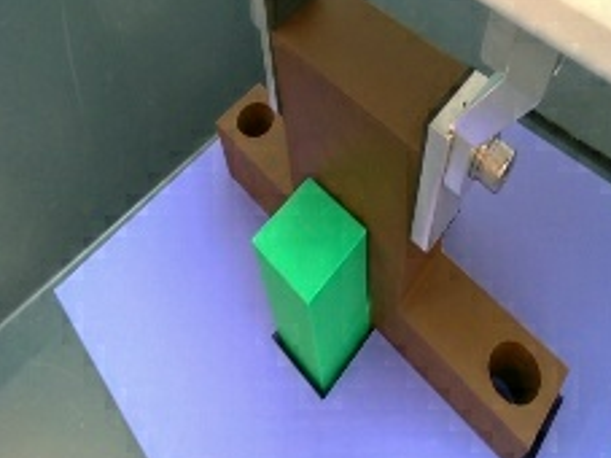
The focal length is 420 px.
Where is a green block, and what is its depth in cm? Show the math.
Location: (310, 254)
Edges: (271, 299), (364, 273)
Size in pixels = √((364 - 271)² + (299 - 273)²) = 97 px
Physical size ≈ 3.7 cm
Depth = focal length × physical size / size in pixels = 420 × 3.7 / 97 = 16.0 cm
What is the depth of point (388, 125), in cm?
11.8
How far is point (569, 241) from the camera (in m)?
0.21
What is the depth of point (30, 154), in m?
0.25
